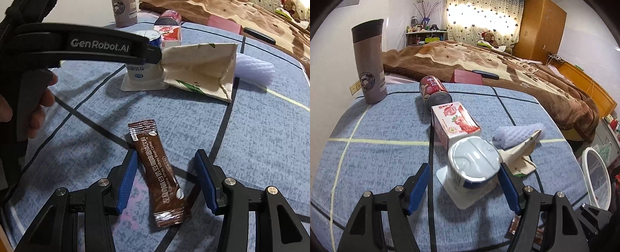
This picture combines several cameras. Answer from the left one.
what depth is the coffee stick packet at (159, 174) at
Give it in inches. Approx. 4.3 inches
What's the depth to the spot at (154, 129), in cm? Approx. 13.6 centimeters
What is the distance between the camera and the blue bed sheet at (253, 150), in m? Approx. 0.117 meters
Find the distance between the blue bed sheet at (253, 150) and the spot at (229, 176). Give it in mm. Approx. 37 millimeters
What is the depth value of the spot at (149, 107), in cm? Approx. 15.9 centimeters
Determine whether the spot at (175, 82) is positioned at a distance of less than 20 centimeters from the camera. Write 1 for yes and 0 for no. 1
